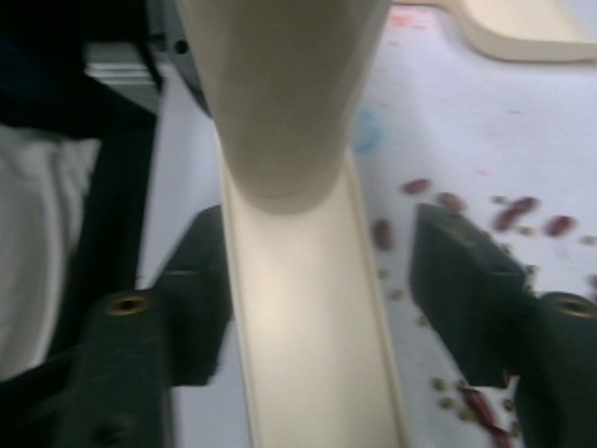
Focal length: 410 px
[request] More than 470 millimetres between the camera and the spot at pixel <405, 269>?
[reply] No.
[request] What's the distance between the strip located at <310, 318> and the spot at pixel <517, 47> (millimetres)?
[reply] Approx. 288 millimetres.
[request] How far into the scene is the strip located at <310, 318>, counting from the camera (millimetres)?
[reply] Approx. 78 millimetres.
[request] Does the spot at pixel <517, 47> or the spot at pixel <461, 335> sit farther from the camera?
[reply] The spot at pixel <517, 47>.
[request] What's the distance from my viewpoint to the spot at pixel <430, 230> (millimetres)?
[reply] Approx. 94 millimetres.
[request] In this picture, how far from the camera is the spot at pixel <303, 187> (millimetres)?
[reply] Approx. 88 millimetres.
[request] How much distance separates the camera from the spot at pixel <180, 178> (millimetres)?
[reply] Approx. 217 millimetres.
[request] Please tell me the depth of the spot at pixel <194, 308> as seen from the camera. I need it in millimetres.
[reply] Approx. 74 millimetres.
